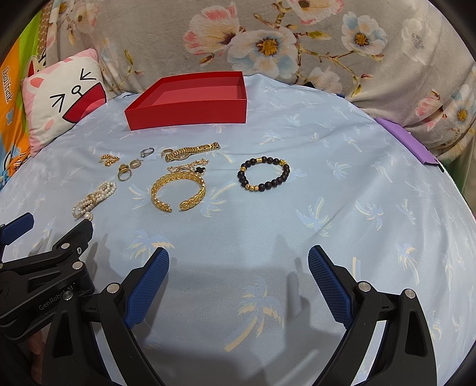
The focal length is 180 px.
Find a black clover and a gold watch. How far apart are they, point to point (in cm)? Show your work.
Black clover: at (190, 167), depth ≈ 22.3 cm
Gold watch: at (192, 151), depth ≈ 24.5 cm
Difference across the image ≈ 2.8 cm
Depth difference = 24.5 − 22.3 = 2.2 cm
Distance = √(difference across the image² + depth difference²) = √(2.8² + 2.2²) = 3.6 cm
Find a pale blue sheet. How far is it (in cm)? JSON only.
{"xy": [327, 222], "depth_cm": 16.7}
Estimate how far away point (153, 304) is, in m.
0.109
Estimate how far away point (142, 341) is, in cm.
8.6
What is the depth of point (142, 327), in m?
0.094
